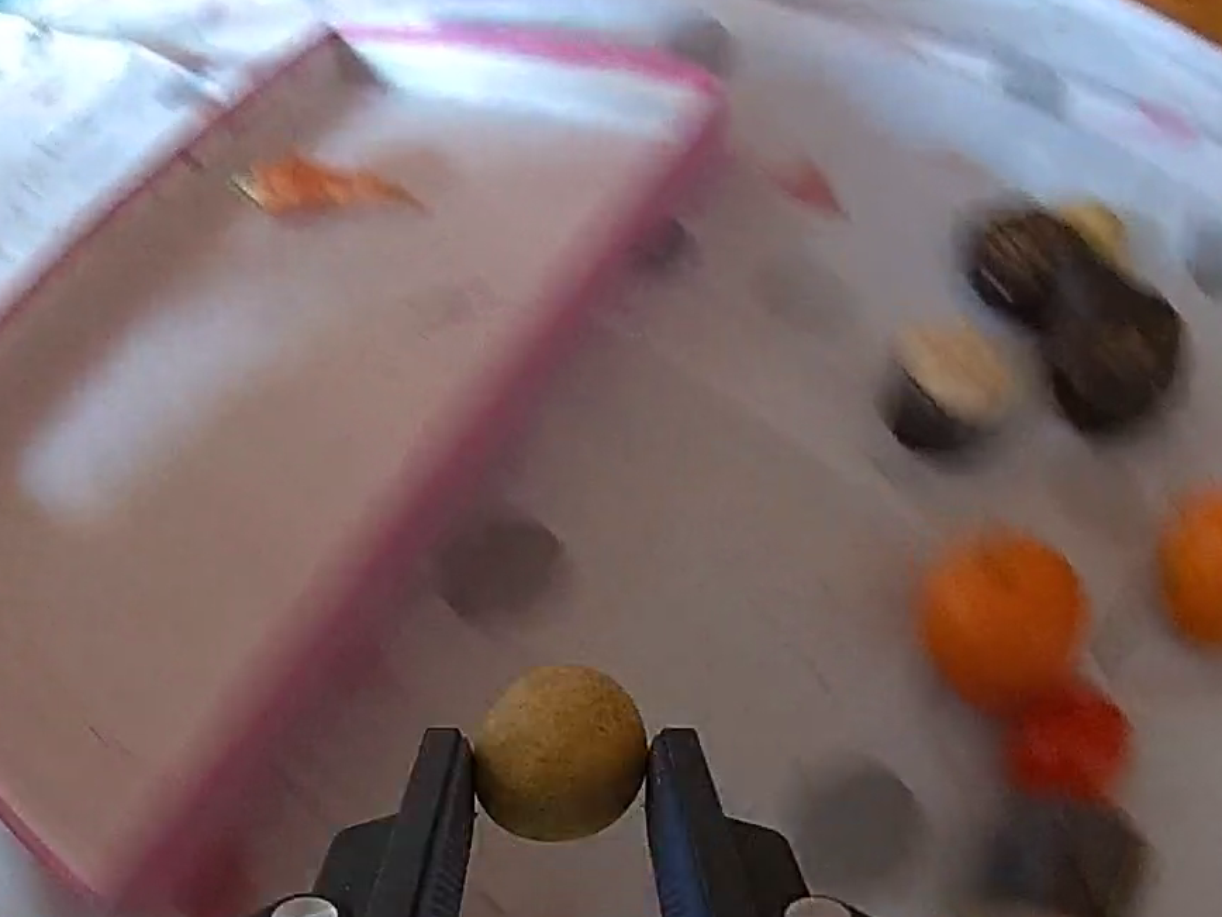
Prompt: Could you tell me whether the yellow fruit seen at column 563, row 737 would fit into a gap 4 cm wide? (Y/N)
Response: Y.

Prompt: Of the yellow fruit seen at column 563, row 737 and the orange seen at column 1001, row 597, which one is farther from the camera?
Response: The orange is deeper.

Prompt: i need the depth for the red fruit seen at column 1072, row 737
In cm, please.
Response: I'd estimate 15.8 cm.

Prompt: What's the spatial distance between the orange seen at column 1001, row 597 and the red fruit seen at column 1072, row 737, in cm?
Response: Around 3.5 cm.

